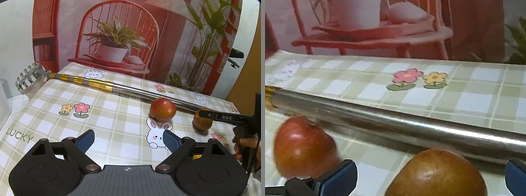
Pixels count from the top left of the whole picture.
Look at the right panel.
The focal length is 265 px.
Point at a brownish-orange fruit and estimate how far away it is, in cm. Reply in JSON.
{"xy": [435, 190], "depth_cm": 14.4}
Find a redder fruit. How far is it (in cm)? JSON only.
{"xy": [304, 148], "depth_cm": 20.5}
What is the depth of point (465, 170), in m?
0.154
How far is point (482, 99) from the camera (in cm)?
29.4
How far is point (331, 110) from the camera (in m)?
0.281
